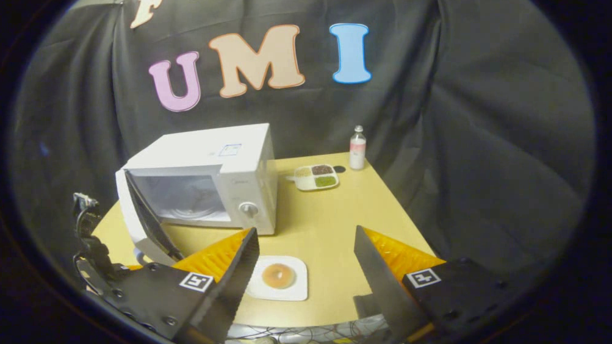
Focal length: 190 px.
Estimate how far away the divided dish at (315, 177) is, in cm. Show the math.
Actual span ~ 18.5 cm
Edge pixels: (289, 180), (337, 175)
Span in pixels = sqrt((337 - 289)**2 + (180 - 175)**2) = 48 px
Depth = focal length * actual span / span in pixels = 190 * 18.5 / 48 = 73.2 cm
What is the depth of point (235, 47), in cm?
63.5
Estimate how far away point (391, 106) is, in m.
0.818
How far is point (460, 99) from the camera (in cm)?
60.8
